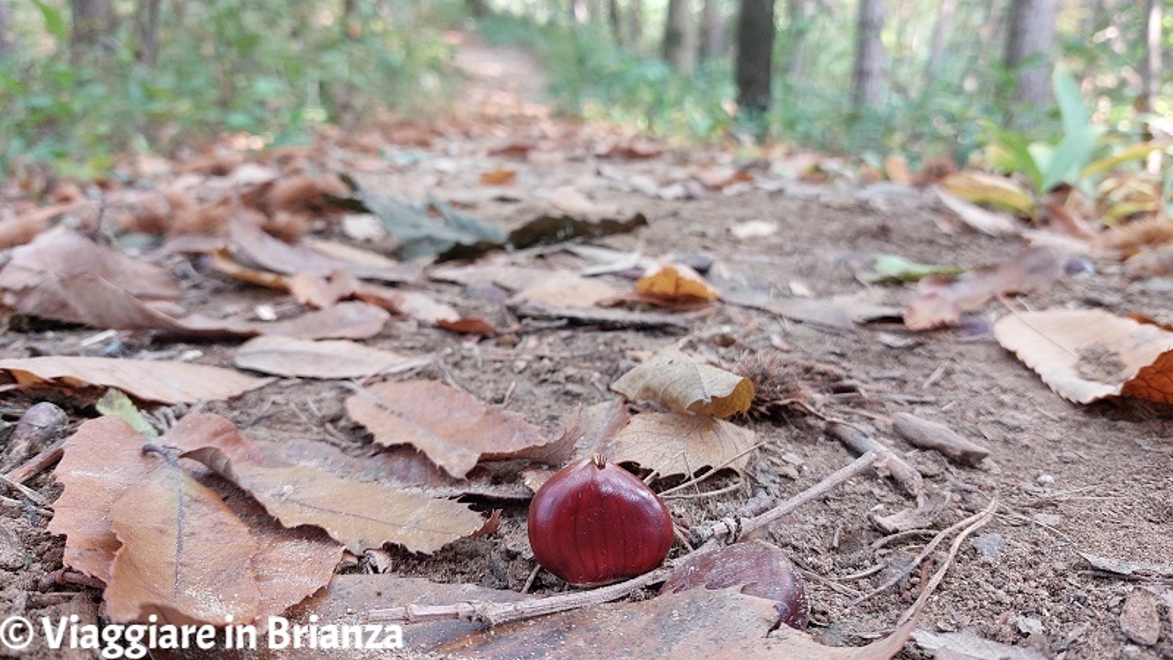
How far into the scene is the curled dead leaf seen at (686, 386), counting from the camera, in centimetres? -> 28.4 cm.
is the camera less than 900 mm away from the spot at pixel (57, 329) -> Yes.
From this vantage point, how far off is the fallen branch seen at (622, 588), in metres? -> 0.227 m.
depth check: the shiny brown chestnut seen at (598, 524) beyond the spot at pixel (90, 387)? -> No.
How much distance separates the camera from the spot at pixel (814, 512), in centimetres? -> 25.9 cm.
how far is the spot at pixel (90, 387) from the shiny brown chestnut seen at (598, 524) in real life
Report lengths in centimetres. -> 15.2 cm.
